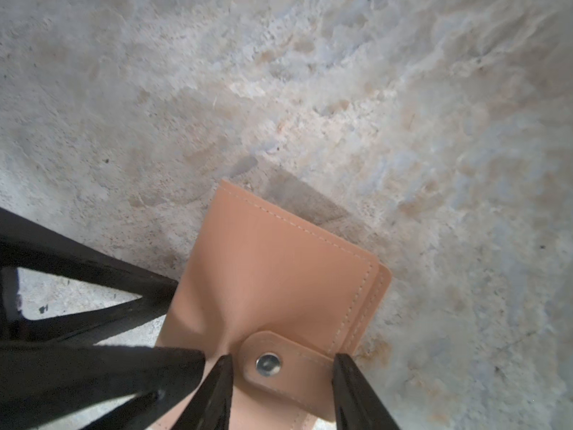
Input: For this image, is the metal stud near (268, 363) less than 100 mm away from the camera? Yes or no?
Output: yes
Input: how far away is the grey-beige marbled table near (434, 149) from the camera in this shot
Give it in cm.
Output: 10.0 cm from the camera.
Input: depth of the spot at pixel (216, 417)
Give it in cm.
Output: 6.5 cm or so.
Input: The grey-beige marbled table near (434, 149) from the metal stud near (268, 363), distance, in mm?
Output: Approximately 100 mm.
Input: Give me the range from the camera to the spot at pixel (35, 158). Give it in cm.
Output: That's 14.1 cm.
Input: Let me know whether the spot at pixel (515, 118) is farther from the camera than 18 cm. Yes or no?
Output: no
